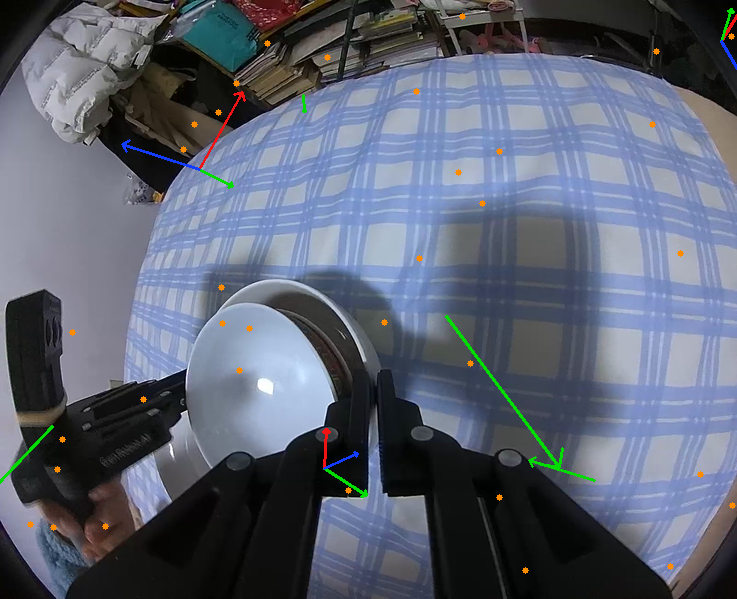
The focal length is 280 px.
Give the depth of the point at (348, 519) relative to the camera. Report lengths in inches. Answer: 6.5
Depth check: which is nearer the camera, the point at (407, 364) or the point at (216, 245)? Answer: point at (407, 364)
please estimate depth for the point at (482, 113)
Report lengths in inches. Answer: 6.6
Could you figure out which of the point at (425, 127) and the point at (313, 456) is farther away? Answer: point at (425, 127)
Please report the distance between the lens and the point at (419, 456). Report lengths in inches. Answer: 2.8
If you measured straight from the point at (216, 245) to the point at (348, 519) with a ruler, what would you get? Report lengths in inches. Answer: 11.3
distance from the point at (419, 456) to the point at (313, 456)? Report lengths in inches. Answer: 1.2
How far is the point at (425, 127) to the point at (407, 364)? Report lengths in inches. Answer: 6.9
